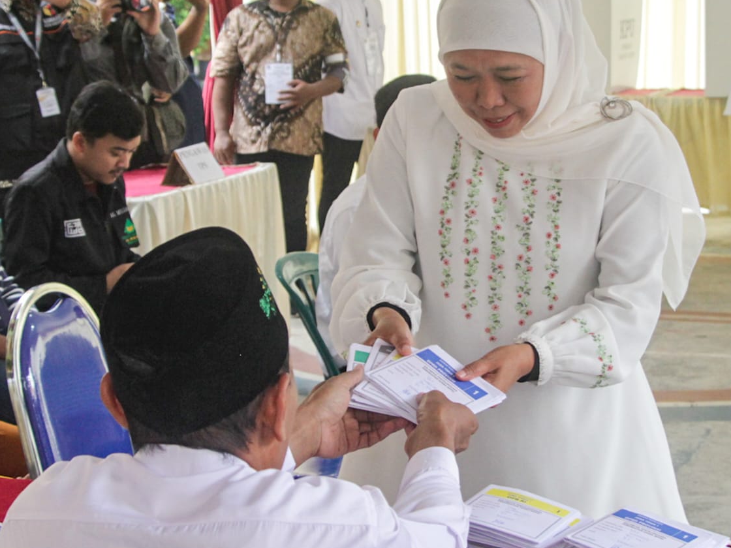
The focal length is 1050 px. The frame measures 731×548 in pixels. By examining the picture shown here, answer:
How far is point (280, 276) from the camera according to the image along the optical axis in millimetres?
3131

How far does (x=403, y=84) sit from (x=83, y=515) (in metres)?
2.78

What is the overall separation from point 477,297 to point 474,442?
0.26 meters

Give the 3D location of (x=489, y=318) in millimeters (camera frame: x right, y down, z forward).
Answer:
(213, 77, 1814)

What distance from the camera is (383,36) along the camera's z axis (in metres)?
6.42

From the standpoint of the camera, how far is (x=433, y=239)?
1.84 metres

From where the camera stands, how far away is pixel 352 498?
3.53ft

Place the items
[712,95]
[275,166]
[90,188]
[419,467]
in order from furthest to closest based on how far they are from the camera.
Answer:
1. [712,95]
2. [275,166]
3. [90,188]
4. [419,467]

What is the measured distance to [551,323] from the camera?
1.71 m

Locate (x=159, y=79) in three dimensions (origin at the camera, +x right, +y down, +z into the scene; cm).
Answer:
(-92, -87, 467)

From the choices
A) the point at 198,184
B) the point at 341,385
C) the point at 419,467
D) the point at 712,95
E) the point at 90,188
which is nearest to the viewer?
the point at 419,467

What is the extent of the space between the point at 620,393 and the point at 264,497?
979mm

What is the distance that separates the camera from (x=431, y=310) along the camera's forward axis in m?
1.87

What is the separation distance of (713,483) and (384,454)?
6.46ft

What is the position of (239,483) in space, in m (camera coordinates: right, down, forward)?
(-0.13, 0.21, 1.06)

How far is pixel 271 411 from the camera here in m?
1.12

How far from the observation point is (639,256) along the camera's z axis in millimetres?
1716

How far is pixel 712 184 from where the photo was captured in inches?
252

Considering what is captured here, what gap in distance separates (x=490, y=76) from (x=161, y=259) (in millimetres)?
783

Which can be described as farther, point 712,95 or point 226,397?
point 712,95

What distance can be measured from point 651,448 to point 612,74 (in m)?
5.01

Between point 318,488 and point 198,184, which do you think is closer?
point 318,488

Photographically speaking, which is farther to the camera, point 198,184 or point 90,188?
point 198,184
